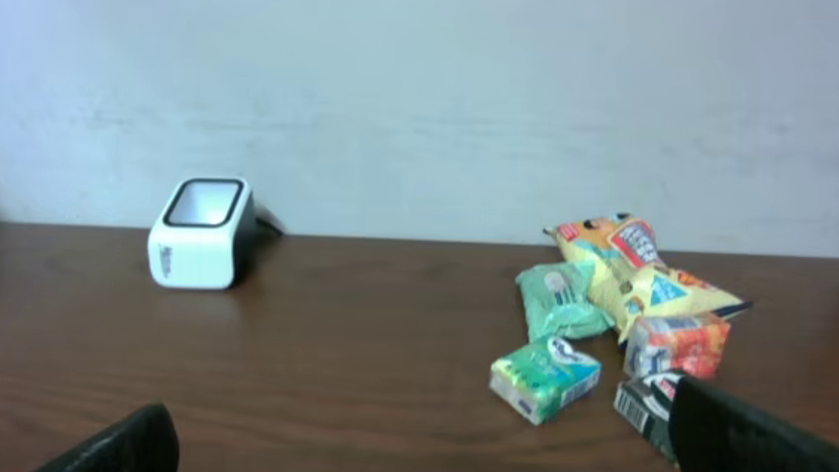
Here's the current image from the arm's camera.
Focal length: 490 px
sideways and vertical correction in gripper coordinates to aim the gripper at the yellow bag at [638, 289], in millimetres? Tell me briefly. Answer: The gripper should go 206 millimetres right and 137 millimetres down.
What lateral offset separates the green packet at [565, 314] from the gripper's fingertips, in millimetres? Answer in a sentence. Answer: To be in line with the green packet at [565, 314], the fingertips should slide 136 millimetres right.
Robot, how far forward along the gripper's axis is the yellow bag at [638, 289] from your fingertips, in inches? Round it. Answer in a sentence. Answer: To be level with the yellow bag at [638, 289], the gripper must still advance 13 inches.
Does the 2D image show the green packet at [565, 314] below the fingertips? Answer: No.
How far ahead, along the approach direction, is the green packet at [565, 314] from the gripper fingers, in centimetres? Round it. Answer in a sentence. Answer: Looking down the gripper's axis, the fingertips are behind the green packet at [565, 314] by 30 centimetres.
